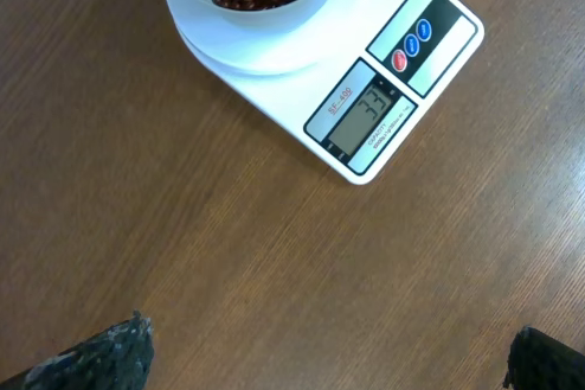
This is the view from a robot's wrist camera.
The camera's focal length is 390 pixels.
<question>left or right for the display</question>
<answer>right</answer>
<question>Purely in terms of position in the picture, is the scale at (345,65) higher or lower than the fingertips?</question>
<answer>higher</answer>
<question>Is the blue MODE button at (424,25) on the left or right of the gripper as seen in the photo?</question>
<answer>right</answer>
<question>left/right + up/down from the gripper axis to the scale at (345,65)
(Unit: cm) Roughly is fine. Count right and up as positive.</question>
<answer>1, 4</answer>
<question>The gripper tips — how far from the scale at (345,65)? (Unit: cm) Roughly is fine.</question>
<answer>23</answer>
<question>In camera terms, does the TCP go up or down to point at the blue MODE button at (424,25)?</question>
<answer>up</answer>
